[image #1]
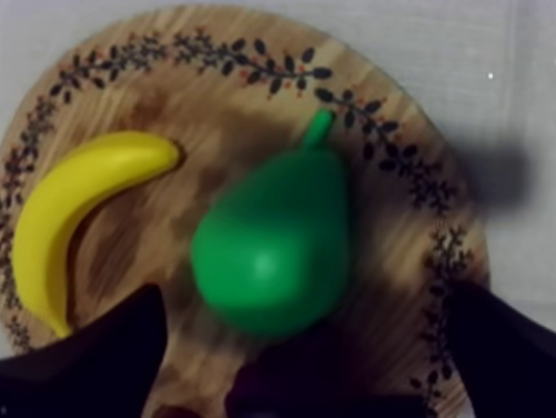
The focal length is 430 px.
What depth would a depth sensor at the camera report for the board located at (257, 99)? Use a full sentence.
In camera coordinates, the board located at (257, 99) has a depth of 205 millimetres.
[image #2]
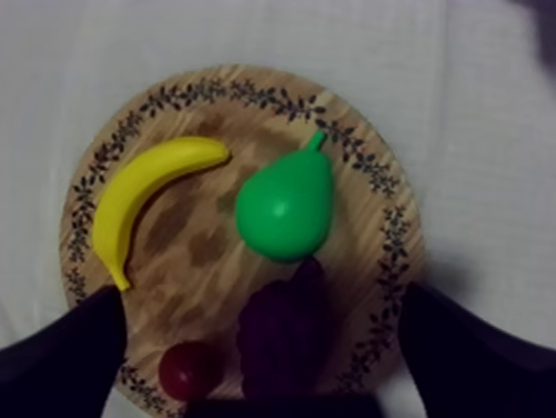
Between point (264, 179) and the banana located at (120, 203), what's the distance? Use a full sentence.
In the real scene, point (264, 179) and the banana located at (120, 203) are separated by 130 millimetres, point to point.
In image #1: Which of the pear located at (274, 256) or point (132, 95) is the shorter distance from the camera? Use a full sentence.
The nearer to the camera, of the pear located at (274, 256) and point (132, 95), is the pear located at (274, 256).
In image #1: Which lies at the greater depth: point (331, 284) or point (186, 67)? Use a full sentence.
Between point (186, 67) and point (331, 284), the one that lies farther from the camera is point (186, 67).
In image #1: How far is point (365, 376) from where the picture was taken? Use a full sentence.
Point (365, 376) sits 218 millimetres from the camera.
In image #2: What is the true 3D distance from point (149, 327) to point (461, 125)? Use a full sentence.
Between point (149, 327) and point (461, 125), the distance is 319 millimetres.
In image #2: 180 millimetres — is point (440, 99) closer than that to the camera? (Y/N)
N
